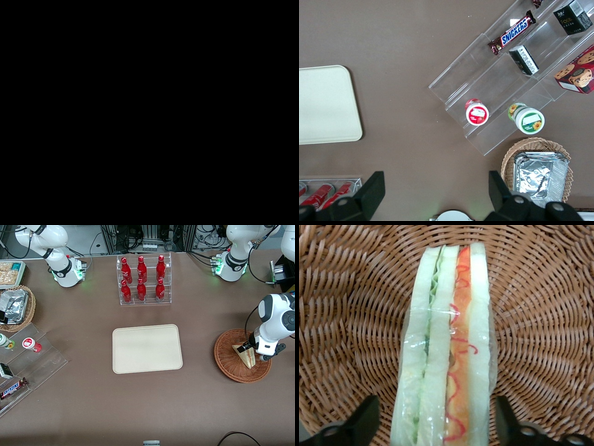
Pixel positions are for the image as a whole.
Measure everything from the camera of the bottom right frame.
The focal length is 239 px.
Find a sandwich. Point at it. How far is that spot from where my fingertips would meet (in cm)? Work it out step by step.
Where the fingertips would meet: at (438, 403), depth ≈ 16.3 cm
Sandwich: at (445, 386), depth ≈ 12.4 cm
Ahead = object depth - fingertip depth = 12.4 - 16.3 = -3.9 cm
Right of the fingertips ≈ 0.7 cm
Down from the fingertips ≈ -2.2 cm
Straight-line distance = sqrt(ahead^2 + right^2 + down^2) = sqrt((-3.9)^2 + 0.7^2 + (-2.2)^2) = 4.5 cm
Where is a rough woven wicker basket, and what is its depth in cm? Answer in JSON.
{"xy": [565, 318], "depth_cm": 20.5}
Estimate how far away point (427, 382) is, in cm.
12.5
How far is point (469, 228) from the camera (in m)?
0.193
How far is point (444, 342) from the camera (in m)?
0.137
